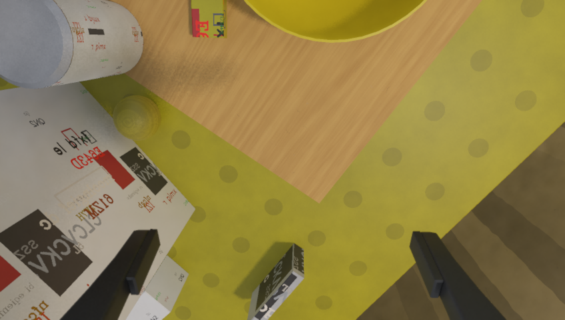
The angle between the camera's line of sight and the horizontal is 72°.
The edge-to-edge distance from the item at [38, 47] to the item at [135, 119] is 0.022 m.
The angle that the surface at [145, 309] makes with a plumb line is 90°.
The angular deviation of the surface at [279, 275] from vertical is 0°.
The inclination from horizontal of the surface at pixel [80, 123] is 90°.
